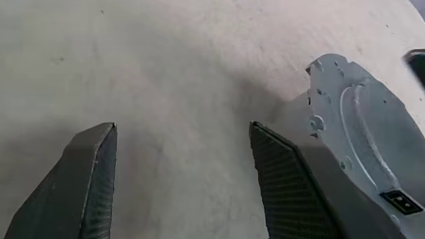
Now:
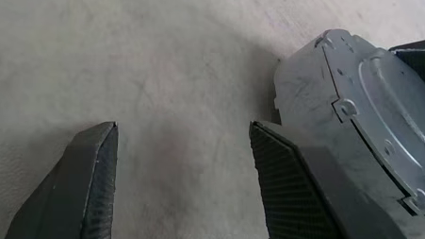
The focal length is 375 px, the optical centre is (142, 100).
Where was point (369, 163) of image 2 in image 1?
hidden
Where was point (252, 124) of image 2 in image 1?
on the gripper
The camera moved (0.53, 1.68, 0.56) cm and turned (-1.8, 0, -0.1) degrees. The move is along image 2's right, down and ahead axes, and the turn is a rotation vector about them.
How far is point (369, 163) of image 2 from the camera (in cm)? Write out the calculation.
Same point in image 1: hidden, so can't triangulate
Depth: about 11.1 cm
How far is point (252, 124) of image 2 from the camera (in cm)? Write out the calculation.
Same point in image 1: it moves with the camera, so can't triangulate
Depth: about 11.7 cm
